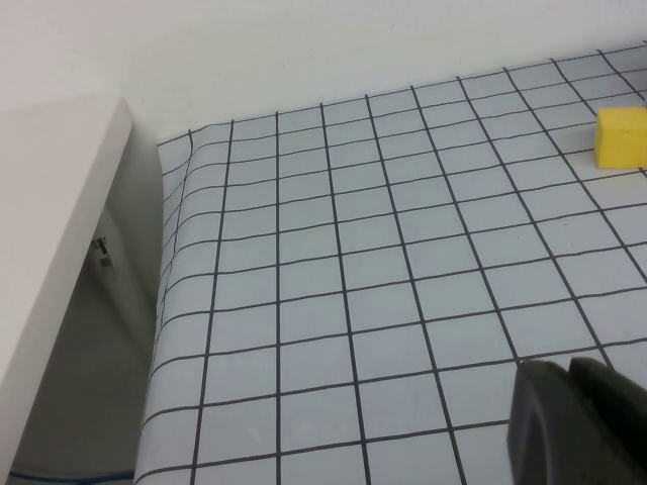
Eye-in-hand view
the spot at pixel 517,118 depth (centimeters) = 60.8
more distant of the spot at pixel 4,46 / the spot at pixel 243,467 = spot at pixel 4,46
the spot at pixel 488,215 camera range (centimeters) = 50.5
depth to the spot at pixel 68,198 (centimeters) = 54.8
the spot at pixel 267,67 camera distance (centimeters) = 66.4
